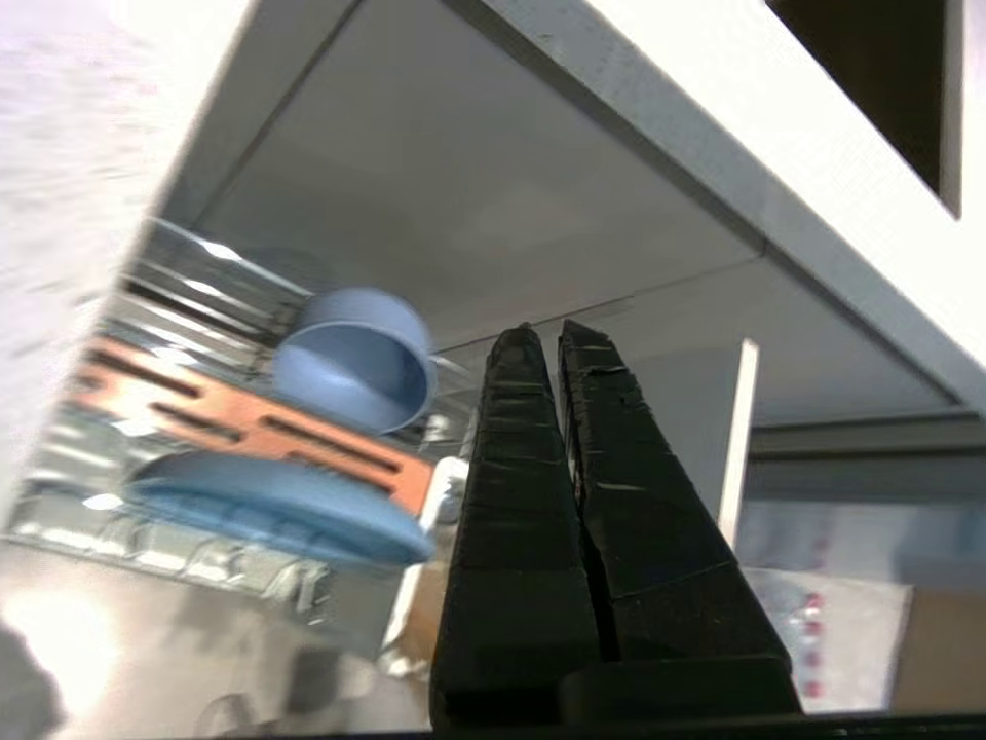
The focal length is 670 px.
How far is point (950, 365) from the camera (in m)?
0.504
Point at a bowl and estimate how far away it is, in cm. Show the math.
Position in the image: (353, 356)
Edge pixels: (296, 327), (435, 390)
Size in pixels = √((435 − 296)² + (390 − 327)²) = 153 px
Actual size ≈ 10.1 cm
Depth = focal length × actual size / size in pixels = 670 × 10.1 / 153 = 44.2 cm
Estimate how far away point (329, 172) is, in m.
0.476
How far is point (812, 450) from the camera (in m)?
0.782
